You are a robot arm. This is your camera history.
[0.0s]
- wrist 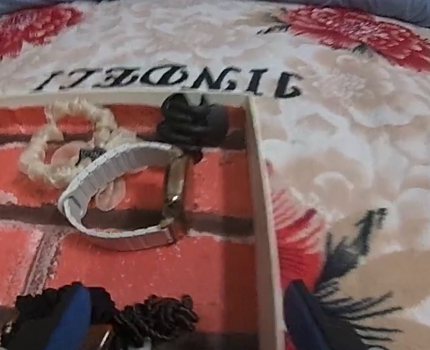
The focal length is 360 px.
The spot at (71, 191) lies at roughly 188 millimeters from the camera.
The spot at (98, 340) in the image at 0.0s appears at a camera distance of 133 millimeters.
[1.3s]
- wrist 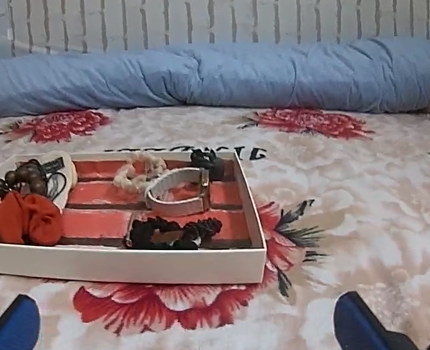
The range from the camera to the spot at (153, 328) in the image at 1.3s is 242 millimeters.
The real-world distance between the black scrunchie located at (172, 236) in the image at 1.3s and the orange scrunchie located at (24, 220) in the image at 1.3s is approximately 142 millimeters.
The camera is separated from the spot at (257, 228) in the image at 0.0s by 198 millimeters.
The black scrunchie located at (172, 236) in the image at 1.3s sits 331 millimeters from the camera.
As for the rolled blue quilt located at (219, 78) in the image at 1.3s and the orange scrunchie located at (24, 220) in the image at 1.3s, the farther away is the rolled blue quilt.
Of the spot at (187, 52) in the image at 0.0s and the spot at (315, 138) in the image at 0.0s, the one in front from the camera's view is the spot at (315, 138) in the image at 0.0s.
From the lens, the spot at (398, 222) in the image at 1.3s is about 369 millimeters away.
